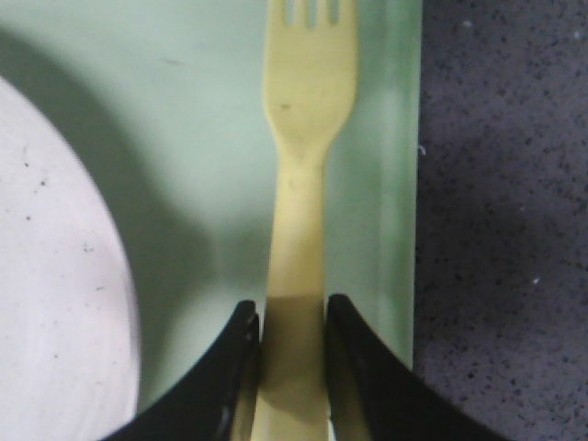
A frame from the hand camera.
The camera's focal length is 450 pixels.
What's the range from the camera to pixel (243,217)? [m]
0.160 meters.

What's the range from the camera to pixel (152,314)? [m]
0.160 meters.

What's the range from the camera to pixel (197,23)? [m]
0.157 meters.

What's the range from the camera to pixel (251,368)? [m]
0.081 meters.

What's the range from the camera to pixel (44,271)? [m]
0.156 meters.

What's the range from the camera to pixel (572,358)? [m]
0.167 meters.

